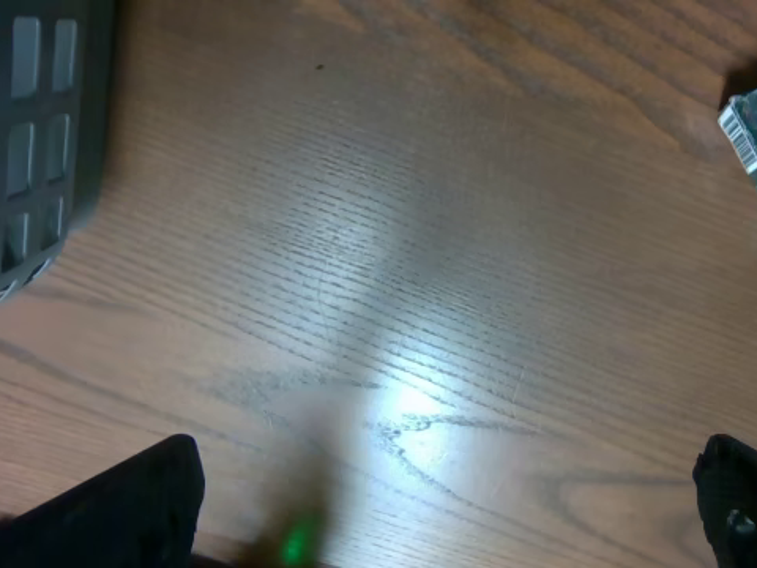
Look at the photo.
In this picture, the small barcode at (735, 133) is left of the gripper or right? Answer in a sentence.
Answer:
From the hand's current position, the small barcode at (735, 133) is to the right.
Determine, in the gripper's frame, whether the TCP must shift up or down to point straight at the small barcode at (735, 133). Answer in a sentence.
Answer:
To aim directly at the small barcode at (735, 133), the end effector must shift, in its own frame, up.
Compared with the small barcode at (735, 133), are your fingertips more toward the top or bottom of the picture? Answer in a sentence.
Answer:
The fingertips are nearer the bottom of the picture than the small barcode at (735, 133).
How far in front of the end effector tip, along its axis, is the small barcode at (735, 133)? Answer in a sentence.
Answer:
The forward distance from the fingertips along the gripper's axis to the small barcode at (735, 133) is 16.6 centimeters.
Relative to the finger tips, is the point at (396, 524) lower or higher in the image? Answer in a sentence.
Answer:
In the image, the point at (396, 524) appears lower than the finger tips.
